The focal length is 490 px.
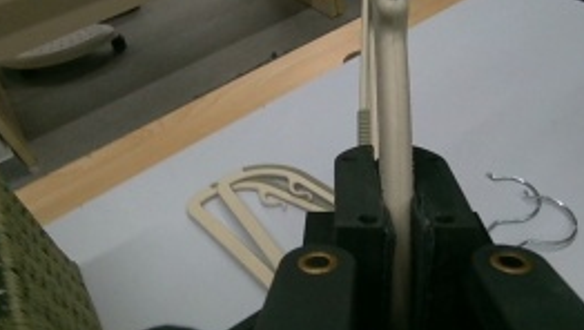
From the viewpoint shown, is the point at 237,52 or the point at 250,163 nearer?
the point at 250,163

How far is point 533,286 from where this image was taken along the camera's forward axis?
63mm

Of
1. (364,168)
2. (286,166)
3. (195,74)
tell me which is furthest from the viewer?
(195,74)

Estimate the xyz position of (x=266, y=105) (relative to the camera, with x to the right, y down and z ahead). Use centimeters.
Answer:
(-2.6, -6.2, 51.4)

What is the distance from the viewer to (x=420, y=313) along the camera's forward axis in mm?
82

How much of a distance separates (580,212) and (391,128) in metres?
0.339

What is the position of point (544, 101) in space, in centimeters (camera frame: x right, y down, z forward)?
(24.5, -6.1, 44.6)

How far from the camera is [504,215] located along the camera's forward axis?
36.6 centimetres

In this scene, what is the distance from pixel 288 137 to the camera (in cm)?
47.3

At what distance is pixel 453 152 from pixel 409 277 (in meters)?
0.359

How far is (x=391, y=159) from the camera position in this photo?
0.287 feet

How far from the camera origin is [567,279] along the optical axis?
320 mm

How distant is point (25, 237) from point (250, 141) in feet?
0.712

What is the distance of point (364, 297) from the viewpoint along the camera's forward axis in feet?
0.263

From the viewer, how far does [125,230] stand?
428 millimetres

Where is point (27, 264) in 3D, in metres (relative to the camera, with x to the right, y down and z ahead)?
(-0.150, 0.057, 0.291)

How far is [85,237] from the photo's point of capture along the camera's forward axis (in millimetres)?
431

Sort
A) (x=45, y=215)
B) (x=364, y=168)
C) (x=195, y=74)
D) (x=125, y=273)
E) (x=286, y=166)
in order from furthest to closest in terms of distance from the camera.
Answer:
(x=195, y=74) → (x=45, y=215) → (x=286, y=166) → (x=125, y=273) → (x=364, y=168)

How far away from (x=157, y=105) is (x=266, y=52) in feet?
1.367

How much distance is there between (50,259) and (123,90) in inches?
57.34

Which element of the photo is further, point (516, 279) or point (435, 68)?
point (435, 68)

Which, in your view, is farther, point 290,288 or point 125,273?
point 125,273

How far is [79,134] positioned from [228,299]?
137.0cm
